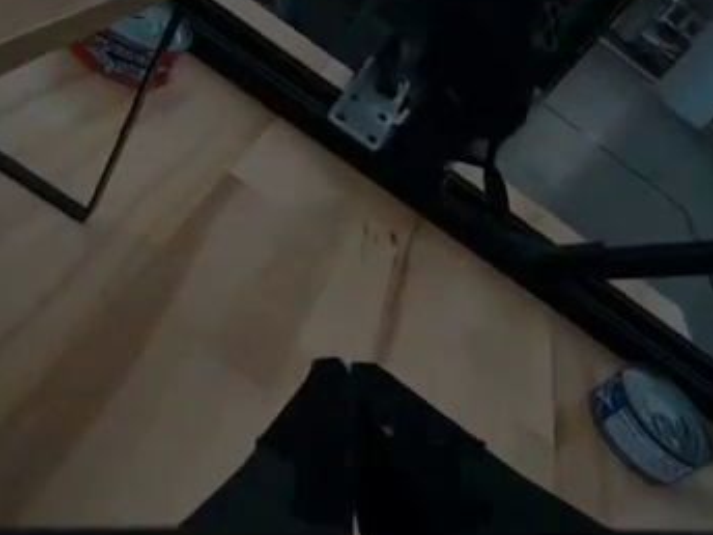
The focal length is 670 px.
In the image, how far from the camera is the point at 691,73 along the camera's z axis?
5330 millimetres

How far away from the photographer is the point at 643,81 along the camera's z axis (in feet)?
17.739

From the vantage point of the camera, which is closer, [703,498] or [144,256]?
[144,256]

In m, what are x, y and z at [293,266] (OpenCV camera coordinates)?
(-0.041, 0.000, 0.421)

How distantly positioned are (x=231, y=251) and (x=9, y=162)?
0.427 feet

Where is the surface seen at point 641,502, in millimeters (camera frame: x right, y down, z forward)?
(189, 158, 461)

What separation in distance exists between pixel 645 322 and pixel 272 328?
401mm

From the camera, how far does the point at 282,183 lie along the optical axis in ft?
1.577

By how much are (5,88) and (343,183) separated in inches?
9.86

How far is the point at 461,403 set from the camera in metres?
0.423

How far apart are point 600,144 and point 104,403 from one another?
4.582 metres

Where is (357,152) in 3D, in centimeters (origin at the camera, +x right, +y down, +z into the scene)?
(-0.1, -9.4, 55.7)

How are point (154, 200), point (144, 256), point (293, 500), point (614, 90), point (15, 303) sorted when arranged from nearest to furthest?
point (293, 500), point (15, 303), point (144, 256), point (154, 200), point (614, 90)

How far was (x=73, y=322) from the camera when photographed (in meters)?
0.296

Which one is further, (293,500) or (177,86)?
(177,86)

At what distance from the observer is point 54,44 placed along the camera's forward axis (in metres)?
0.188

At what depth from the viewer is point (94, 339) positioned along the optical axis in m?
0.296

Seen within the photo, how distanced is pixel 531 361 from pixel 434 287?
0.297 feet

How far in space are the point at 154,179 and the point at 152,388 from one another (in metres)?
0.153

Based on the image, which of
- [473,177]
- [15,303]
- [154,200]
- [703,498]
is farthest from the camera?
[473,177]

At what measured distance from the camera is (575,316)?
0.591 m

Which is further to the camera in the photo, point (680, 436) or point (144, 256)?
point (680, 436)

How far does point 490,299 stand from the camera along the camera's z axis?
1.760 feet
